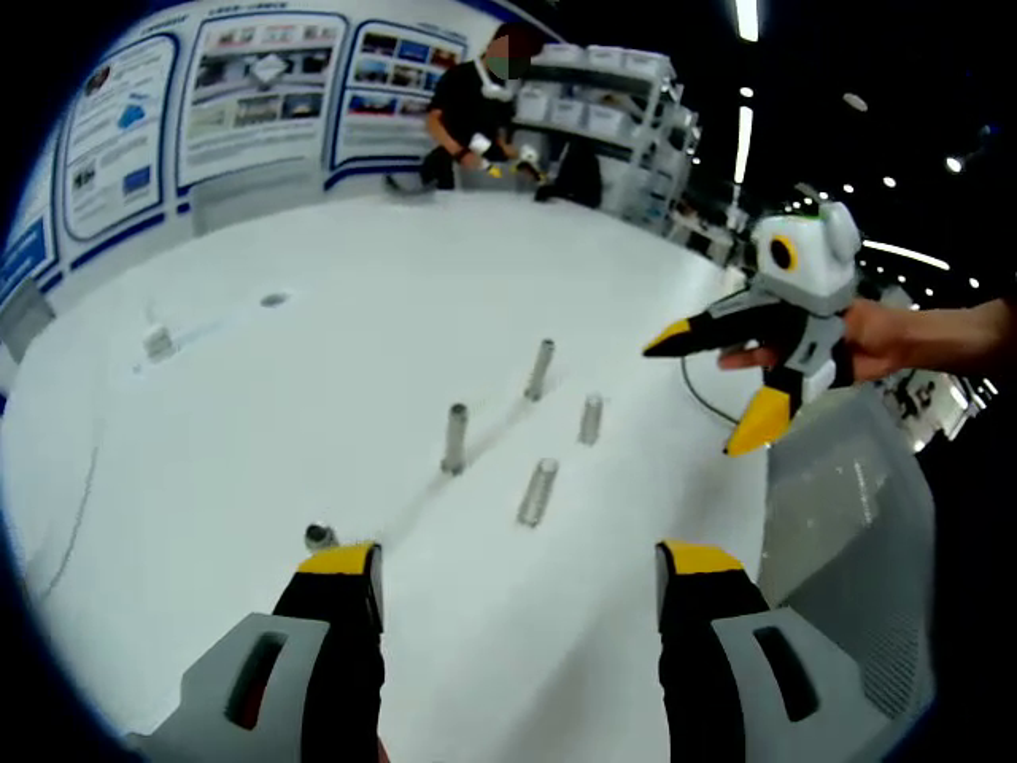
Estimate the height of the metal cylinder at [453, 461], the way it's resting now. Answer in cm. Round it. Roughly 6cm
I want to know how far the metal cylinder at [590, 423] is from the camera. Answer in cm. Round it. Roughly 29cm
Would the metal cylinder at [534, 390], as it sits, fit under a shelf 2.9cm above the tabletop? No
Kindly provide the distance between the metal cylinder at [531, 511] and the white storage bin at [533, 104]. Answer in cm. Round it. Roughly 290cm
